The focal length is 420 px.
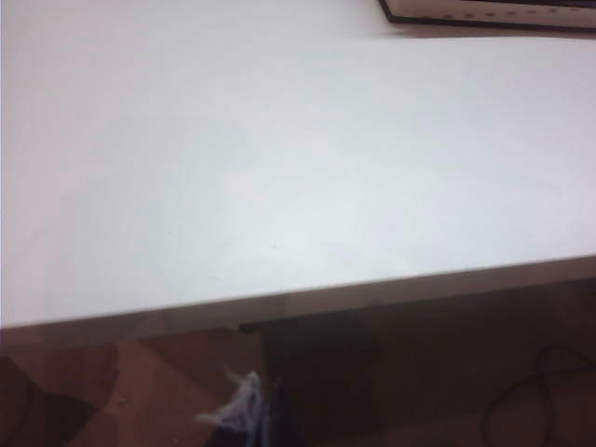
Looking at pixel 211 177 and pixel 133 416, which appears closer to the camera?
pixel 211 177

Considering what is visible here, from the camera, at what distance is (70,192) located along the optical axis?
207 mm

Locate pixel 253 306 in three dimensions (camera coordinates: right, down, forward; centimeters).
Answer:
(-2.3, 3.6, 18.6)

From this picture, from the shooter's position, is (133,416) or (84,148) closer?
(84,148)

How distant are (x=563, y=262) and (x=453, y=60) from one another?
0.182 metres

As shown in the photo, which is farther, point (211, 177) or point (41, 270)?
point (211, 177)

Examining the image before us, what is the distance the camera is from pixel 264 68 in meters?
0.292

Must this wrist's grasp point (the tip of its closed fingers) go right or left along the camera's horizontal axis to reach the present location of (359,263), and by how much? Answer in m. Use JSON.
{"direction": "right", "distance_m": 0.035}

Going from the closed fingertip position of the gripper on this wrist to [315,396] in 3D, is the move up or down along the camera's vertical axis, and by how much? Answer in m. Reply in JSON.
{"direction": "down", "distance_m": 0.317}

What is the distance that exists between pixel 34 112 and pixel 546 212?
29.0 cm

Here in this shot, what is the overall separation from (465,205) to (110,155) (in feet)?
0.628

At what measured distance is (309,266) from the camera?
194 millimetres

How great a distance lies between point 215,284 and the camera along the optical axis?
184mm

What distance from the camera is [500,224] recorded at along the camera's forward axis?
0.730 ft

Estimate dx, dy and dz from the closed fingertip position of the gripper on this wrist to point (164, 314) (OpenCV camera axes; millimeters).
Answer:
(-50, -1, 81)

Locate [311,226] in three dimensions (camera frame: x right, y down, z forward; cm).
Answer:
(0.3, 0.1, 20.9)

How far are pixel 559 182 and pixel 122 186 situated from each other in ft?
0.796

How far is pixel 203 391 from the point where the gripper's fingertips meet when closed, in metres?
0.830

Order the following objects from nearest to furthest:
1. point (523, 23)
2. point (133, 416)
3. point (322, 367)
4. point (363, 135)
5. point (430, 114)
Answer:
point (363, 135)
point (430, 114)
point (523, 23)
point (133, 416)
point (322, 367)

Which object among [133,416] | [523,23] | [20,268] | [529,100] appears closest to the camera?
[20,268]

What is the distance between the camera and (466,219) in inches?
8.78

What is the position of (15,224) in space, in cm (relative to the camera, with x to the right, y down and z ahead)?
(-13.2, 0.0, 19.2)

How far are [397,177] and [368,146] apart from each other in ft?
0.092

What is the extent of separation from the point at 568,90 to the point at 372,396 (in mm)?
738

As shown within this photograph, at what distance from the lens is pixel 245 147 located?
0.240 m

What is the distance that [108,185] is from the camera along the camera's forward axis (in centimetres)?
21.2

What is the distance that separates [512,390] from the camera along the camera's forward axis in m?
0.933
